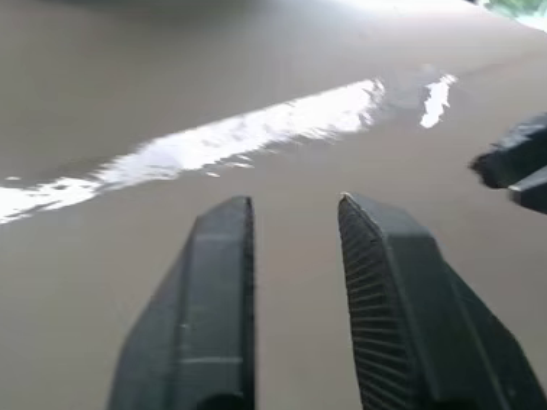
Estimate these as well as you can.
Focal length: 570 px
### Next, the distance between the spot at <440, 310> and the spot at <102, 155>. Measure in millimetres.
The distance separating the spot at <440, 310> and the spot at <102, 155> is roughly 209 mm.

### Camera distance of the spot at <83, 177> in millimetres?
The distance between the lens and the spot at <83, 177> is 233 mm.

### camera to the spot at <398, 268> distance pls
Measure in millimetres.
The distance between the lens and the spot at <398, 268> is 72 mm.

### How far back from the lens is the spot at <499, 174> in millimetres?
The spot at <499, 174> lies at roughly 197 mm from the camera.

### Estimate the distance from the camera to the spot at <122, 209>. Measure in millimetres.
The spot at <122, 209> has a depth from the camera of 220 mm.

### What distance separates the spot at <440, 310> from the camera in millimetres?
The z-distance from the camera to the spot at <440, 310> is 68 mm.

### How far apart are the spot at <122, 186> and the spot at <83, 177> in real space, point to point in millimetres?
Between the spot at <122, 186> and the spot at <83, 177>, the distance is 17 mm.

